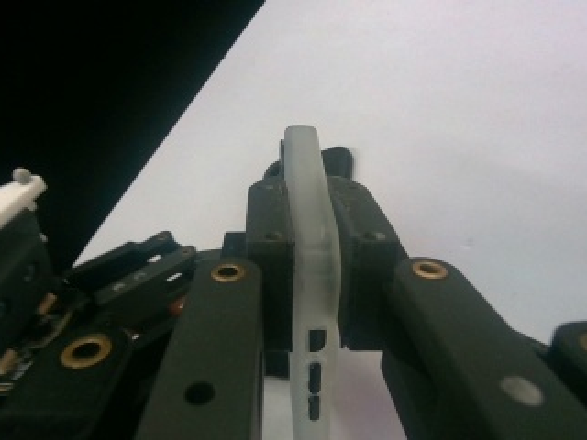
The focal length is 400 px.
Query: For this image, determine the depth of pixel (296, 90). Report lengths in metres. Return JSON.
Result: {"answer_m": 0.385}
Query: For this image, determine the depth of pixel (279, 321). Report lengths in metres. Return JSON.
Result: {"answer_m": 0.082}
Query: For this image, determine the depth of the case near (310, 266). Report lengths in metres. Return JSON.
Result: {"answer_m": 0.084}
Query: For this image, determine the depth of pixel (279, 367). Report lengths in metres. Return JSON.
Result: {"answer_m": 0.234}
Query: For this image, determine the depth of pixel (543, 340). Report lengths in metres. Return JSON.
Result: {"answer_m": 0.173}
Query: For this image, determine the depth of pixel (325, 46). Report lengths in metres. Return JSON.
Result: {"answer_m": 0.394}
